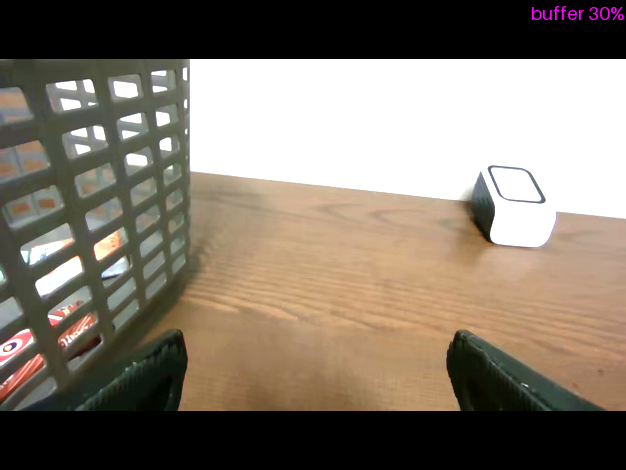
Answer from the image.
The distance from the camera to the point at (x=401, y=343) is 305 mm.
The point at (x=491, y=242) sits 475 mm from the camera.
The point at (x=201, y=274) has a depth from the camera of 368 mm.
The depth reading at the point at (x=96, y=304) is 203 mm.
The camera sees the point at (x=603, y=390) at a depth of 276 mm.
